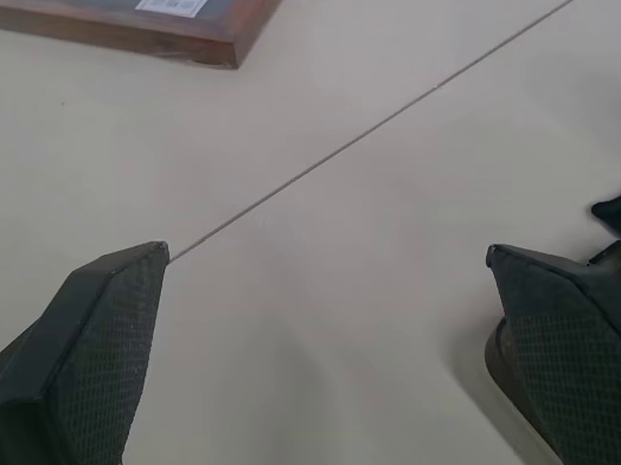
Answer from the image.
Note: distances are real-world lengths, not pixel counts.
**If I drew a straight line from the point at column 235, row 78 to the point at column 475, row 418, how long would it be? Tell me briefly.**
Approximately 20.5 cm.

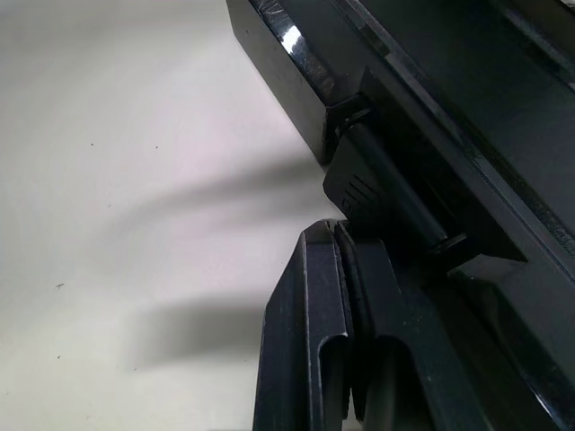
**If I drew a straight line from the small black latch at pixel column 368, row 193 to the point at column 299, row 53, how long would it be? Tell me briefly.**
Approximately 3.8 cm.

